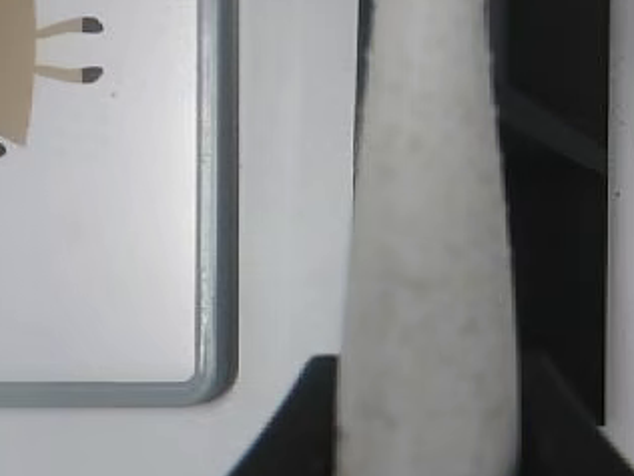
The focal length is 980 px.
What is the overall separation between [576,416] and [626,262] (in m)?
0.207

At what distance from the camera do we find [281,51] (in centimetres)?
31.9

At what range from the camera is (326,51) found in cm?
31.6

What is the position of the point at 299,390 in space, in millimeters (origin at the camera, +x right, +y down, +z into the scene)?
(-2, 16, 107)

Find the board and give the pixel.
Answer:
(37,288)

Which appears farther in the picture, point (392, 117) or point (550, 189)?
point (550, 189)

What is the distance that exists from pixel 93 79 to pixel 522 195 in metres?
0.142

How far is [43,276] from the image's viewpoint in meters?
0.328

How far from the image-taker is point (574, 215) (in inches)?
11.48

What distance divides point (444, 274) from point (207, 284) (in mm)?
223

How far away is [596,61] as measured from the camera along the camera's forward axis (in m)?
0.293

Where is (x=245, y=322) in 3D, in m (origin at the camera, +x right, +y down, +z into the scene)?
(-0.022, 0.027, 0.319)

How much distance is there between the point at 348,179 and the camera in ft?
1.026

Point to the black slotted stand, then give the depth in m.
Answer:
(568, 85), 0.294 m

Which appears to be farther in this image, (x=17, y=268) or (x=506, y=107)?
(x=17, y=268)

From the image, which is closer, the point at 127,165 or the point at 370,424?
the point at 370,424

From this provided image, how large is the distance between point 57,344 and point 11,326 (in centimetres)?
1.6

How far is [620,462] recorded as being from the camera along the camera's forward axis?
0.293ft

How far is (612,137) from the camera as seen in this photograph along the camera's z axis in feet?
0.970

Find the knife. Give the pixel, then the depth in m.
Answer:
(426, 183), 0.102 m
